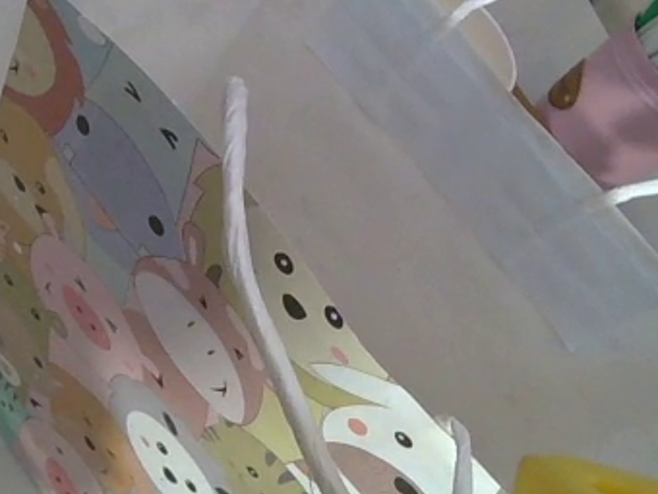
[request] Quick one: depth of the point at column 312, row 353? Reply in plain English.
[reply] It's about 7.2 inches away.
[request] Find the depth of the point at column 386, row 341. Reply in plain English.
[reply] Looks like 12.0 inches.
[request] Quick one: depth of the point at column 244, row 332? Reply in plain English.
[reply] 7.8 inches or so.
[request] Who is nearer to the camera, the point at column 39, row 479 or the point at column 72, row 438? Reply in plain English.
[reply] The closer one is the point at column 72, row 438.
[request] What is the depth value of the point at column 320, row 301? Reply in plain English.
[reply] Around 6.8 inches.
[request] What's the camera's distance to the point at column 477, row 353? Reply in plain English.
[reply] Its depth is about 11.7 inches.
